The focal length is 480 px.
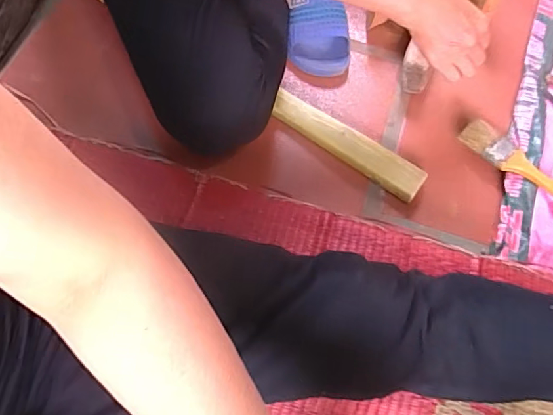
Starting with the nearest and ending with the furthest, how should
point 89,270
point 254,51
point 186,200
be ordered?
1. point 89,270
2. point 254,51
3. point 186,200

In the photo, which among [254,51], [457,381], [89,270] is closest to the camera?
[89,270]

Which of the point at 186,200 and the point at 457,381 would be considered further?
the point at 186,200

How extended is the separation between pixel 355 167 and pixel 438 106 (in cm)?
14.7

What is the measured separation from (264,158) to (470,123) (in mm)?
262

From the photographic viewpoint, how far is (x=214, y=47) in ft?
1.682

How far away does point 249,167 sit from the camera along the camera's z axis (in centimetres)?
57.8

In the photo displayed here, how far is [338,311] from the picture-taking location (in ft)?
1.254

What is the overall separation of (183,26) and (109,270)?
365 millimetres

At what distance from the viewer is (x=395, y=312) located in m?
0.395

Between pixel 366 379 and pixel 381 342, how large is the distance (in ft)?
0.114

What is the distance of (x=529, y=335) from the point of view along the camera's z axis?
41.4 centimetres

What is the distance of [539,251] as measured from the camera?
1.713ft

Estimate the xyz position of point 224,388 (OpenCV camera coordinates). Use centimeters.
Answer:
(-2.9, 10.1, 27.2)

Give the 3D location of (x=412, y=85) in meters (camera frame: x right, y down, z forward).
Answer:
(0.176, -0.159, 0.611)

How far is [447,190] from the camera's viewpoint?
1.854 ft

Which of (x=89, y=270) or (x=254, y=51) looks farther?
(x=254, y=51)

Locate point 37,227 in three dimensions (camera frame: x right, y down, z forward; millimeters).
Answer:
(-109, 9, 223)

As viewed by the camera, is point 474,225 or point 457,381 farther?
point 474,225

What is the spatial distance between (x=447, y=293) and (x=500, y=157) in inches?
8.94

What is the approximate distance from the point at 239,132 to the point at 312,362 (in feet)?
0.815

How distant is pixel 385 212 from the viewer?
0.559 metres

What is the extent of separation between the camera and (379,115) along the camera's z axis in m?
0.613
